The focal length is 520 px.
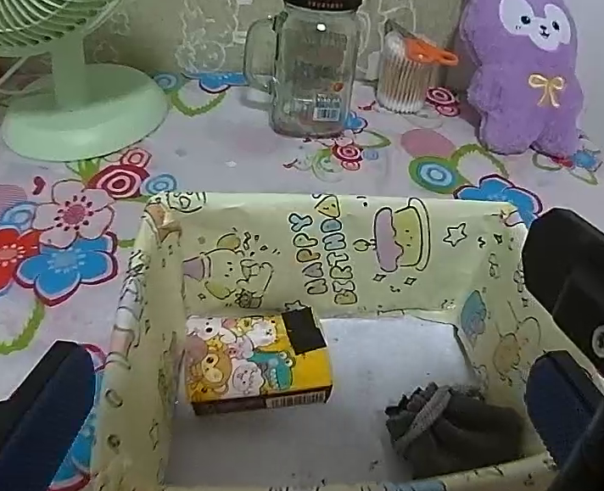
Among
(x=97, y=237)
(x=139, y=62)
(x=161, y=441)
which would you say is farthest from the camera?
(x=139, y=62)

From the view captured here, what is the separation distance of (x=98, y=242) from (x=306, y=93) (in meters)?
0.221

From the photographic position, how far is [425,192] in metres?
0.442

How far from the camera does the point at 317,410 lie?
27.4 centimetres

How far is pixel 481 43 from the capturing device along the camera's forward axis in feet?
1.601

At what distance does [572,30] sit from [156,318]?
51.7cm

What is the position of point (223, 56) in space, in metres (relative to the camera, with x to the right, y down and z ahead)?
(-0.092, -0.218, 0.572)

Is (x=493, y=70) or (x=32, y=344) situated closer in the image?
(x=32, y=344)

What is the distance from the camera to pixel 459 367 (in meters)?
0.301

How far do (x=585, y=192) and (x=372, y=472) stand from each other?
14.44 inches

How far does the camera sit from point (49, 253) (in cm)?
34.8

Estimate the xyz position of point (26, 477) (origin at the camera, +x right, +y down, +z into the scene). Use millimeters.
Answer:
(-49, 43, 78)

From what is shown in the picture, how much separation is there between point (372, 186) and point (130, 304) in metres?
0.280

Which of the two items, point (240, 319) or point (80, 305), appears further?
point (80, 305)

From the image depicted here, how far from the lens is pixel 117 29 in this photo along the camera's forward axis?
1.757 feet

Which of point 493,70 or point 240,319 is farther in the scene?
point 493,70

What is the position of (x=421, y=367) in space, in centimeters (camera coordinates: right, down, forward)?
(7.0, 7.3, 29.9)

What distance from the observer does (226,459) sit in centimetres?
24.9

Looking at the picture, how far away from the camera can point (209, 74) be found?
576mm

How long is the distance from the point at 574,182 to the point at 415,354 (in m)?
0.298

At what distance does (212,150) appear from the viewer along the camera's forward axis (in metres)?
0.461

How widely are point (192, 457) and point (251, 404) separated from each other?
4.2cm

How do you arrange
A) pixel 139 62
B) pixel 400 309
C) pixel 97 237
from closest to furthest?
pixel 400 309 < pixel 97 237 < pixel 139 62
